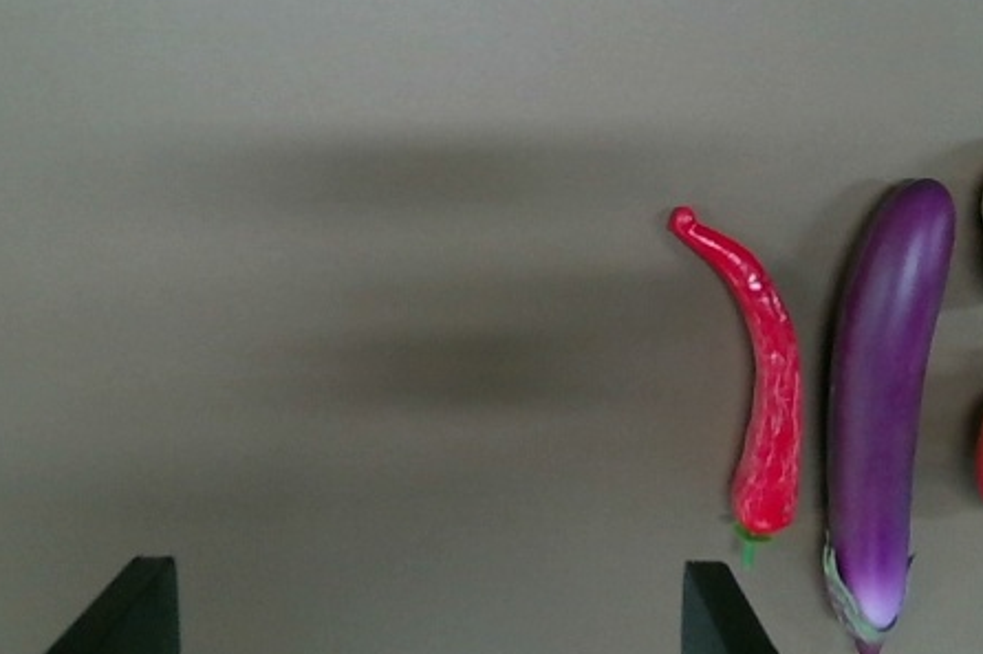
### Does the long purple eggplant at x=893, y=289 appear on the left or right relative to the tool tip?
right

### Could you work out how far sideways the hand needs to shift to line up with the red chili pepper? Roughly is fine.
138 millimeters to the right

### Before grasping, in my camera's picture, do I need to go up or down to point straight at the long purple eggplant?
up

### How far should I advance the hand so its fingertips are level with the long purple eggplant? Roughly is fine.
197 millimeters

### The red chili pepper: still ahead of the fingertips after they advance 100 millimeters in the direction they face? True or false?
true

